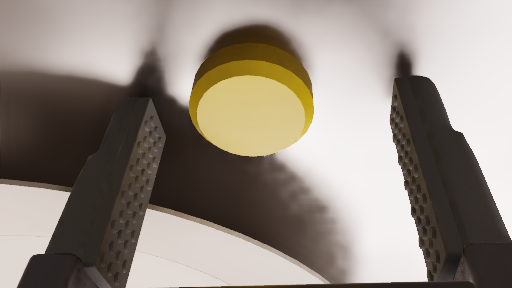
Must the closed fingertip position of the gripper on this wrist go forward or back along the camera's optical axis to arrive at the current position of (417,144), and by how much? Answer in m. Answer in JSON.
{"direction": "back", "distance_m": 0.029}

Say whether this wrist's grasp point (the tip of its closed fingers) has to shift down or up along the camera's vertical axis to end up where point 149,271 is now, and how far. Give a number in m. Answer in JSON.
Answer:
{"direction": "down", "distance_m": 0.069}

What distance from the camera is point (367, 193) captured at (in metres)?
0.163

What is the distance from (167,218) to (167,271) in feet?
0.243

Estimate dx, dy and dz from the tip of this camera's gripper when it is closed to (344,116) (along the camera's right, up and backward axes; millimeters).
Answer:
(23, -2, -7)

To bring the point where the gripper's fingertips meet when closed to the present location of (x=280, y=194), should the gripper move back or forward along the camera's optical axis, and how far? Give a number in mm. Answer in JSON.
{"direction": "forward", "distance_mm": 36}

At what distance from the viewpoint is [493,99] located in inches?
5.10

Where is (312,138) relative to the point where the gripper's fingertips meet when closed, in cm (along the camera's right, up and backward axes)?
(1.4, -0.9, -1.4)

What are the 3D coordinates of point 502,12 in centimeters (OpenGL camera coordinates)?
(6.2, 3.3, -11.0)

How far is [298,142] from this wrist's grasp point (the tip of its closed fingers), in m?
0.021

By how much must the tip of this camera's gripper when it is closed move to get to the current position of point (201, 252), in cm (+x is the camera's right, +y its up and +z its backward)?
(-2.4, -4.9, -2.6)

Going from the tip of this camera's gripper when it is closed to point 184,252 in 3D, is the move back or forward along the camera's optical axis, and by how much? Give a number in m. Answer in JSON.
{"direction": "forward", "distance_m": 0.028}

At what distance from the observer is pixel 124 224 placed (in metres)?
0.105

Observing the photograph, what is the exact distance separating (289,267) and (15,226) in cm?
9.6

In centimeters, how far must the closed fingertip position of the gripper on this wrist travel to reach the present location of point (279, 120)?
0.7

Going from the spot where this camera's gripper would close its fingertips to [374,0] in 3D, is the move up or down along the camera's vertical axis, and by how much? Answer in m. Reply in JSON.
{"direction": "up", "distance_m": 0.025}

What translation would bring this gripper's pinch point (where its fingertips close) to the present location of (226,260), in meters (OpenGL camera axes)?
(-0.015, -0.053, -0.029)

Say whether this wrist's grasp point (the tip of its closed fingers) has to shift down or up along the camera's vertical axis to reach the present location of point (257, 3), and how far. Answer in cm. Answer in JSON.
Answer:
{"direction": "up", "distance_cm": 2.5}

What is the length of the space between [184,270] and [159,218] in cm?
7.1

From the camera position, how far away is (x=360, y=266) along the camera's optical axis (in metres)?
0.201
